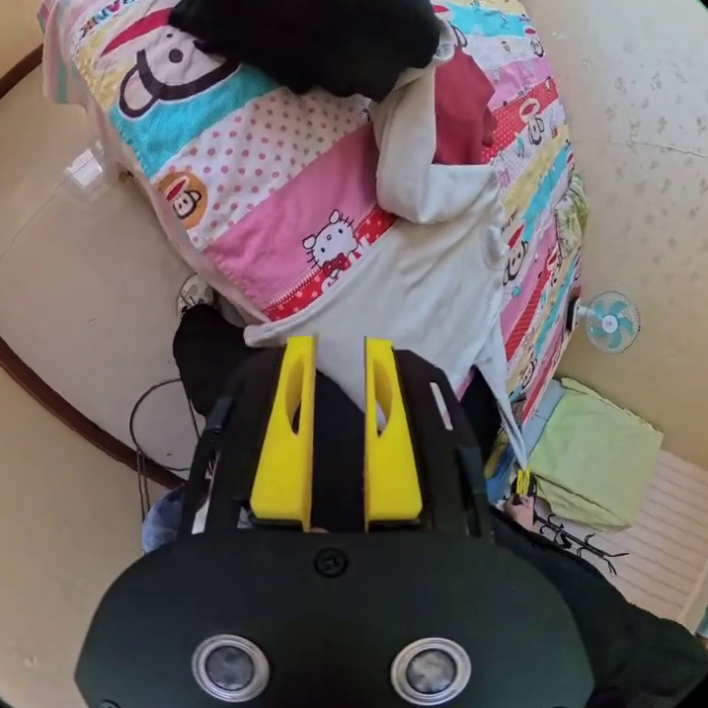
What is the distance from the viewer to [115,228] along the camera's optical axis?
23.26 inches

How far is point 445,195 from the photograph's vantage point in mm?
389

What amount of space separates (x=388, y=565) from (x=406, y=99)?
44.9 centimetres

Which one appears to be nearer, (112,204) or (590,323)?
(112,204)

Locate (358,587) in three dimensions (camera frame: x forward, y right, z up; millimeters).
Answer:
(44, 1, -46)

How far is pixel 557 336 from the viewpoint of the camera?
1.433m

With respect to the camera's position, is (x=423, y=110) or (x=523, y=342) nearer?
(x=423, y=110)

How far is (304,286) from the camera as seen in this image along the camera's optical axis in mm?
374

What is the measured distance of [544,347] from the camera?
1.297m

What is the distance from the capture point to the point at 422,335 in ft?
1.798

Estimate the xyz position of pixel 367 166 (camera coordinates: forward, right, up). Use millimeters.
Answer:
(374, 24, 290)

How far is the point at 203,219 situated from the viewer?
0.923 ft

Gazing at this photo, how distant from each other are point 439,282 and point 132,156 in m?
0.556

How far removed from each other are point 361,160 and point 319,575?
18.32 inches

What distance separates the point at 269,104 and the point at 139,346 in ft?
2.750

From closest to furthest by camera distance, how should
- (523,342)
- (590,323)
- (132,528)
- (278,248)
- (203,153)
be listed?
(203,153), (278,248), (132,528), (523,342), (590,323)

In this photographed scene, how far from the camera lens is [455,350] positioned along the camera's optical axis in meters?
0.662

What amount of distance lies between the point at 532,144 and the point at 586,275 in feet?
4.158

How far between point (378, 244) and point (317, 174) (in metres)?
0.144

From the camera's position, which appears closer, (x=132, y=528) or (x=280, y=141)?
(x=280, y=141)

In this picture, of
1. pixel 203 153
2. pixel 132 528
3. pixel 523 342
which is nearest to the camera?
pixel 203 153

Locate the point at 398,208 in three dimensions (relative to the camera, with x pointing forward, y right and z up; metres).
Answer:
(0.376, 0.067, 0.213)

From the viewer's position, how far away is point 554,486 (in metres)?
1.911
